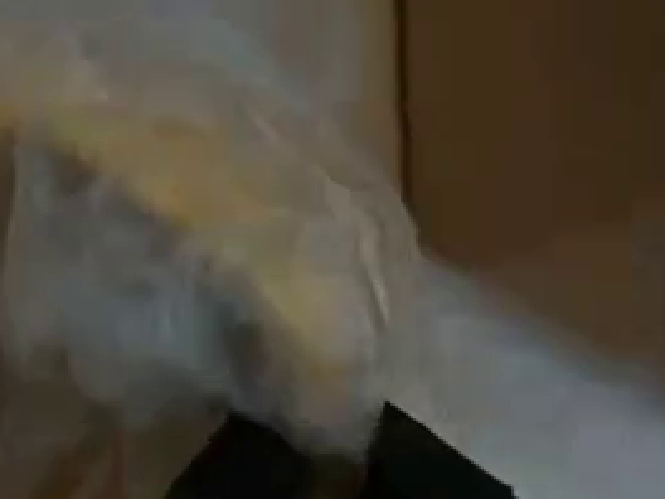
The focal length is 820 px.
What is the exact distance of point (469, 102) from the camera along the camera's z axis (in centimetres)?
30.9

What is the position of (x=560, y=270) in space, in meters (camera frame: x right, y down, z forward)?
(0.082, 0.008, 0.313)

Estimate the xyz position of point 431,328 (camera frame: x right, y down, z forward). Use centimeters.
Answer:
(3.6, 3.0, 31.1)

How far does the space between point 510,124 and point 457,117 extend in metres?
0.022

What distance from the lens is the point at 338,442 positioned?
0.292 ft

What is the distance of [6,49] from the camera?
214 mm

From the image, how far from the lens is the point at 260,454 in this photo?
0.079m

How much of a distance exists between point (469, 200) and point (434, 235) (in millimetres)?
20

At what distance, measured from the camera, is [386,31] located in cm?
33.5

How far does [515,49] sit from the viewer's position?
0.297 metres

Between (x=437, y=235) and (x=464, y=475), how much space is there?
24.4 cm

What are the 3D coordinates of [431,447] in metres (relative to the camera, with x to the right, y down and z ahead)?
(0.010, 0.020, 0.084)

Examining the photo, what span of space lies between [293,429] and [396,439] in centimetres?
1.1

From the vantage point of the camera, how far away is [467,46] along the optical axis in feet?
1.020

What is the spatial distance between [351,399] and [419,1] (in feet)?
0.861

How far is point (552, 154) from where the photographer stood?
0.958 feet

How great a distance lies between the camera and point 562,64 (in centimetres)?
28.6
